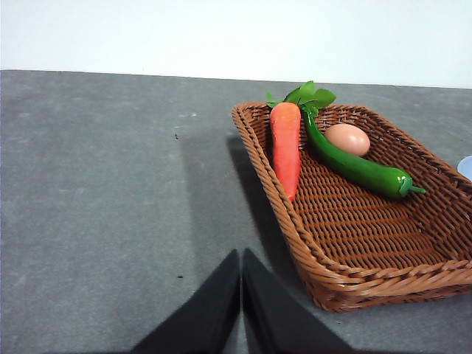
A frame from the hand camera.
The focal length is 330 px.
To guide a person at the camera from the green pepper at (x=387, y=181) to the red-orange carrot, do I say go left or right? left
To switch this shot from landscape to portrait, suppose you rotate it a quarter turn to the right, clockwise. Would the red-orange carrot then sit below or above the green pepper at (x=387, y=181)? above
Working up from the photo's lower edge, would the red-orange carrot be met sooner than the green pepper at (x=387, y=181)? no
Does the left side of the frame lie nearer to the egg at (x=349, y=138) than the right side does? no
